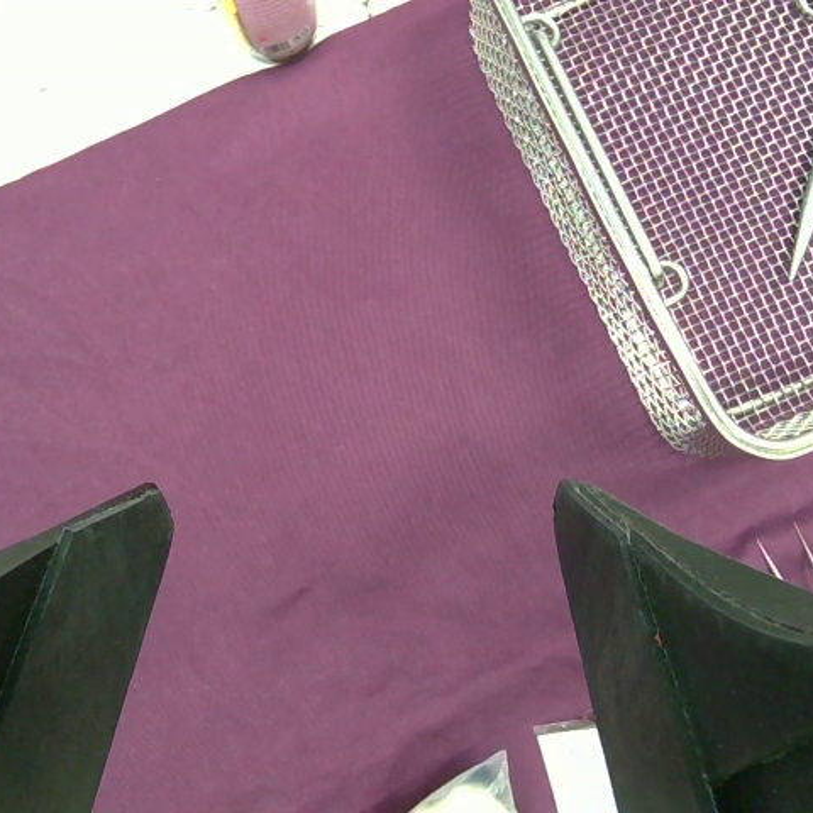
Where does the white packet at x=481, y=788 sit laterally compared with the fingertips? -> Right by 4.1 cm.
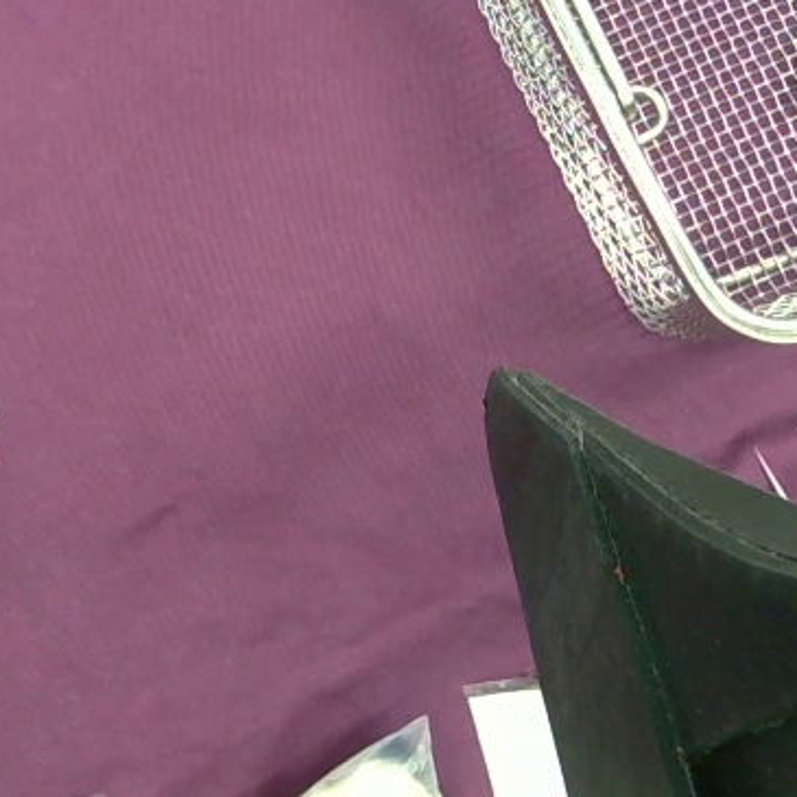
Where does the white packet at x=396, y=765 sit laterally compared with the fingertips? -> Right by 4.3 cm.
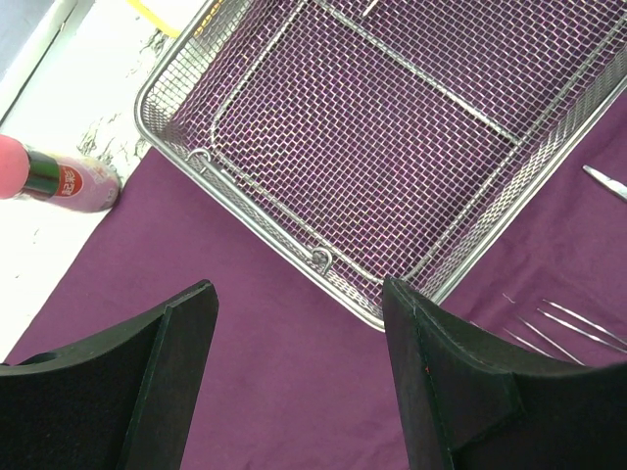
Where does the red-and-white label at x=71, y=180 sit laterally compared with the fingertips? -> Left by 17.9 cm.
